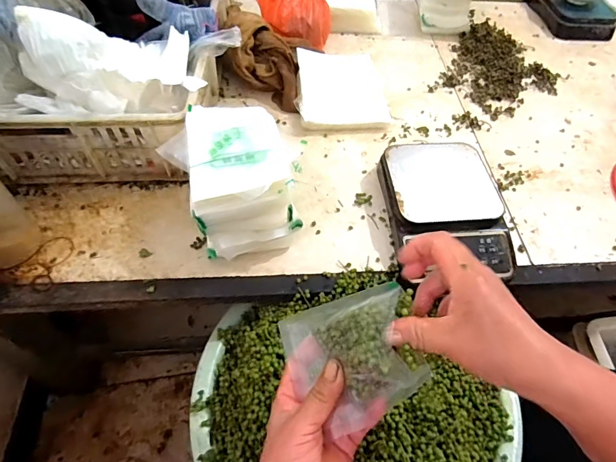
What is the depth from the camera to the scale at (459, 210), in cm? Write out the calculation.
Edge pixels: (386, 149), (510, 279)
Real span across the view: about 25.1 cm
Span in the image = sqrt((510 - 386)^2 + (279 - 149)^2) = 180 px
Focal length: about 400 px
Depth = focal length * real span / span in the image = 400 * 25.1 / 180 = 55.8 cm
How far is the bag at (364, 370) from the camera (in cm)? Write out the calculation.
Edge pixels: (301, 397), (419, 355)
Real span across the view: about 10.5 cm
Span in the image = sqrt((419 - 301)^2 + (397 - 355)^2) = 125 px
Depth = focal length * real span / span in the image = 400 * 10.5 / 125 = 33.6 cm
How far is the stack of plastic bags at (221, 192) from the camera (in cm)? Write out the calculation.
Edge pixels: (229, 106), (229, 260)
Real span across the view: about 19.7 cm
Span in the image = 260 - 106 = 154 px
Depth = focal length * real span / span in the image = 400 * 19.7 / 154 = 51.2 cm
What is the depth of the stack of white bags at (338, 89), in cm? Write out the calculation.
Edge pixels: (295, 101), (387, 101)
Real span across the view: about 17.4 cm
Span in the image = 387 - 295 = 92 px
Depth = focal length * real span / span in the image = 400 * 17.4 / 92 = 75.7 cm
